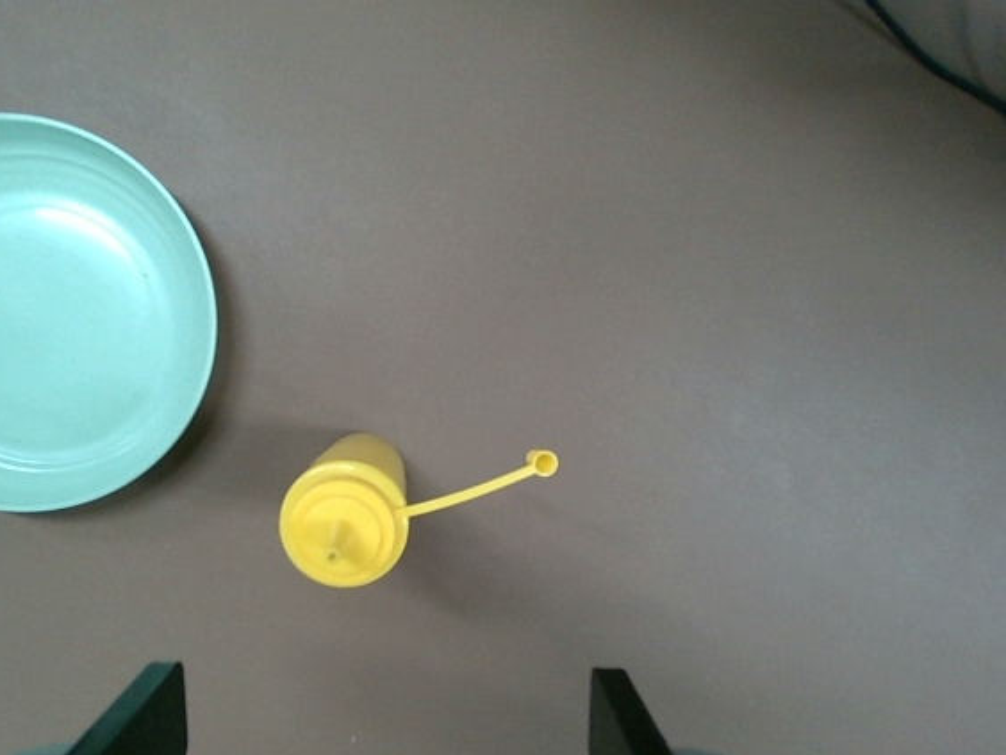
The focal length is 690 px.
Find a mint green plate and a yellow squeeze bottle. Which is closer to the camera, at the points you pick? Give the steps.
Mint green plate: at (40, 311), depth: about 36.8 cm
Yellow squeeze bottle: at (346, 513), depth: about 24.2 cm
Depths: 24.2 < 36.8
Answer: yellow squeeze bottle
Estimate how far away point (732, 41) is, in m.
0.390
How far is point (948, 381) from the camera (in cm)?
41.7
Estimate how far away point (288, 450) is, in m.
0.389
